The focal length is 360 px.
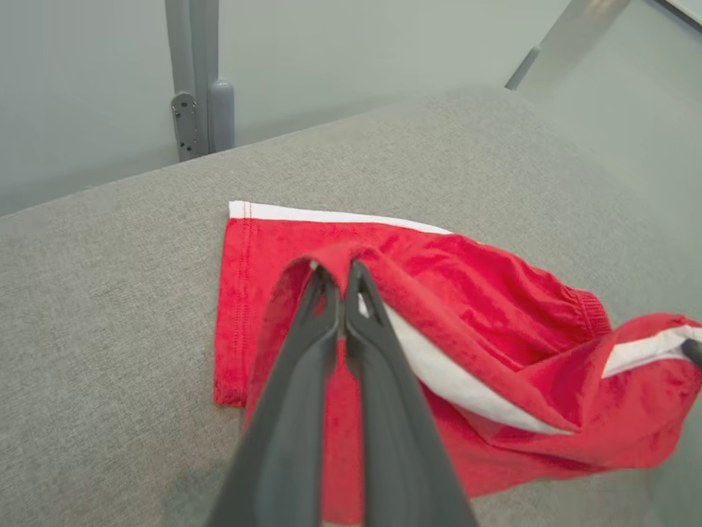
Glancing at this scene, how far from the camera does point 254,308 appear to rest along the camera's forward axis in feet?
0.778

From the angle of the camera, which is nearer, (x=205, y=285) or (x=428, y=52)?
(x=205, y=285)

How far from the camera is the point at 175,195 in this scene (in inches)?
11.05

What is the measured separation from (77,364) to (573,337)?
0.351 m

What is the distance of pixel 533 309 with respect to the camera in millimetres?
303

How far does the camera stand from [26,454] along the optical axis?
0.540ft

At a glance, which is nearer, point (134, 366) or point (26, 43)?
point (134, 366)

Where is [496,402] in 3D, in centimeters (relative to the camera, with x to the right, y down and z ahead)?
(5.5, 5.3, 14.0)

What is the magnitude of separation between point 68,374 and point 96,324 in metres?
0.031

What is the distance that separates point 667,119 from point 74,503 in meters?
3.166

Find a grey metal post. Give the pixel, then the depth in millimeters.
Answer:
(197, 80), 515 millimeters

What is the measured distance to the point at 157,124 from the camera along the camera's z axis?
521 millimetres

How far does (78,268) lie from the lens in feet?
0.728

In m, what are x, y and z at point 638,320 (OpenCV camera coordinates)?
(0.187, 0.037, 0.241)

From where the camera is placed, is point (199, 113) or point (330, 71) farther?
point (330, 71)

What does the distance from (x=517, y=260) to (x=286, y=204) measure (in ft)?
0.667

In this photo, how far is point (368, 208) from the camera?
321 mm

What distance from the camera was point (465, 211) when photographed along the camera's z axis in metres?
0.357
